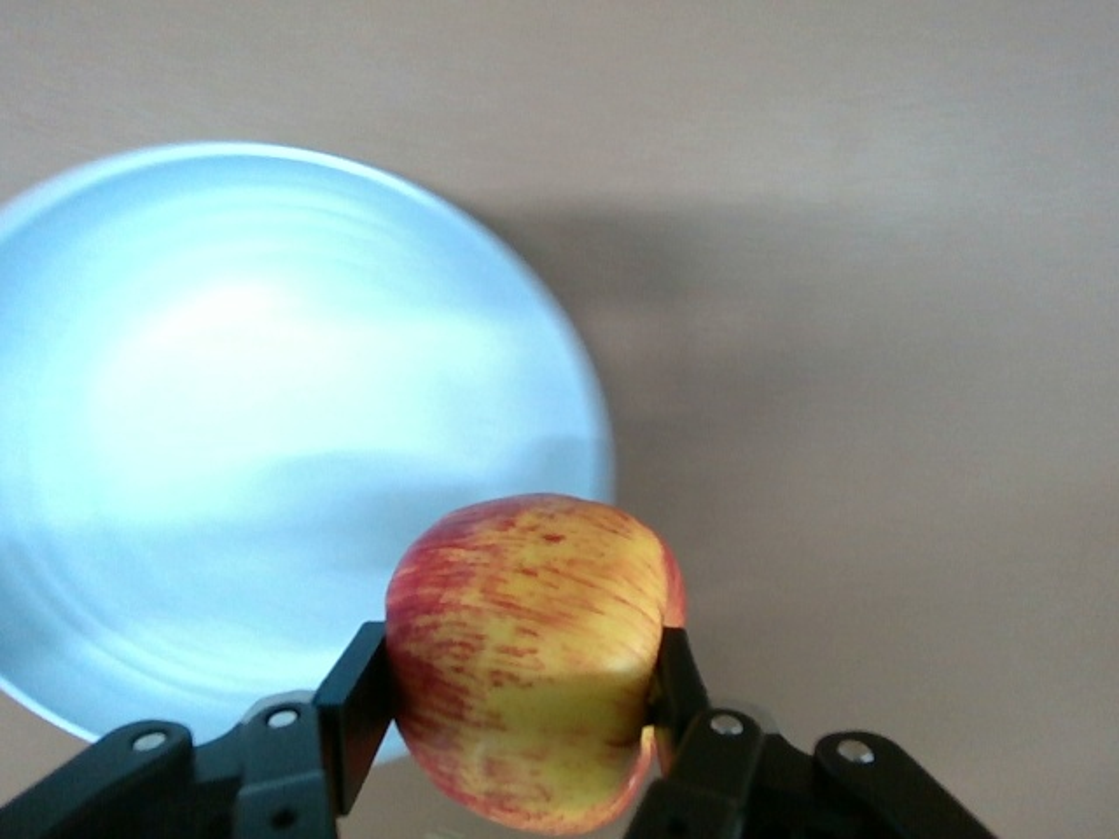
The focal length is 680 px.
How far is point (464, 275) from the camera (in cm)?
21.0
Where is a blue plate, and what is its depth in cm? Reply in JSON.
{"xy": [273, 359], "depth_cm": 20.9}
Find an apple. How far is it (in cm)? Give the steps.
Location: (530, 607)
Edges: (386, 625), (649, 686)
Span in the image = sqrt((649 - 386)^2 + (686 - 625)^2) = 270 px
True span ≈ 5.7 cm
Distance from the camera = focal length * true span / span in the image = 680 * 5.7 / 270 = 14.4 cm
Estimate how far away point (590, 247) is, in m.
0.226
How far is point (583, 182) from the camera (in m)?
0.220
